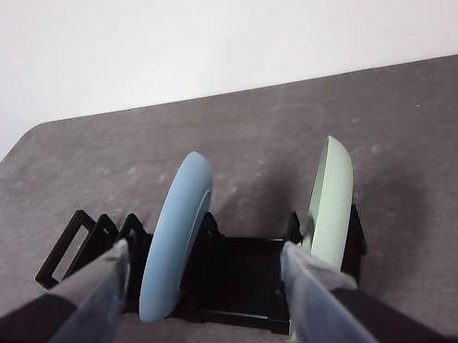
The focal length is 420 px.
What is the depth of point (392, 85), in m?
0.651
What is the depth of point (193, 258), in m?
0.480
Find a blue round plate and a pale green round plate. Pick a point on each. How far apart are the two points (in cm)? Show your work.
Blue round plate: at (174, 236), depth ≈ 38.5 cm
Pale green round plate: at (328, 202), depth ≈ 31.6 cm
Offset in the image plane ≈ 12.8 cm
Depth offset = 38.5 − 31.6 = 6.9 cm
Total distance = √(offset in the image plane² + depth offset²) = √(12.8² + 6.9²) = 14.5 cm
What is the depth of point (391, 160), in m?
0.553
